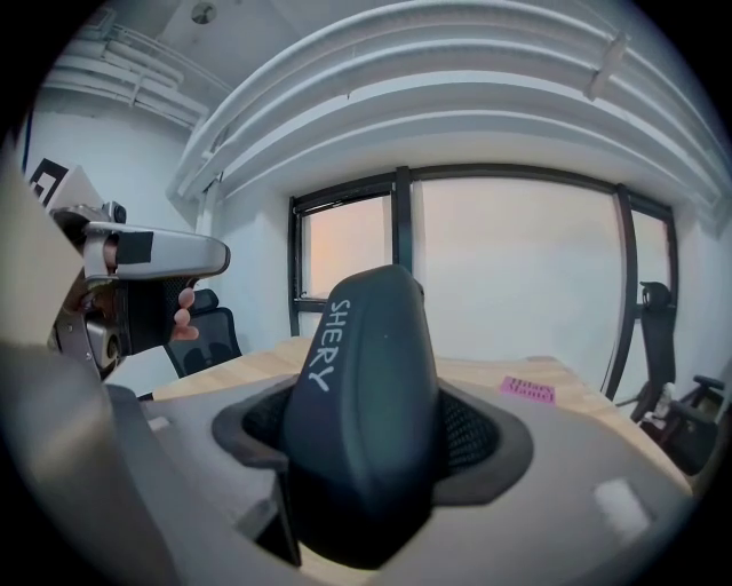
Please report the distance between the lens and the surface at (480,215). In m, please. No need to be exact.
0.89 metres

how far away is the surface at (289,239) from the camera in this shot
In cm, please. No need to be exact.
132 centimetres

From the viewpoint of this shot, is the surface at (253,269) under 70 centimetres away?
no

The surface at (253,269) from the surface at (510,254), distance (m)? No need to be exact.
1.75 metres

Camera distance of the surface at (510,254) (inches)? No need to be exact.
33 inches

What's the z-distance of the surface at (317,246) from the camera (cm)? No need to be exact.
134 centimetres

